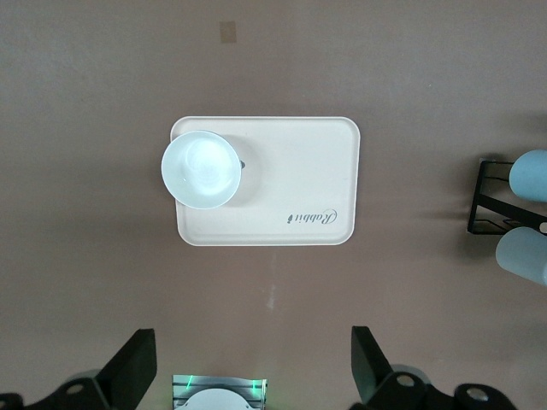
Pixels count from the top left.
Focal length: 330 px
What lateral and vertical jog brings the TCP onto the line toward the white bowl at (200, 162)? Round it. Don't use digits.
Four inches to the left, four inches up.
Ignoring left-right and up-down, how far ahead of the fingers along the tool axis is the white bowl? Round it. Don't use digits.
Fifteen inches.
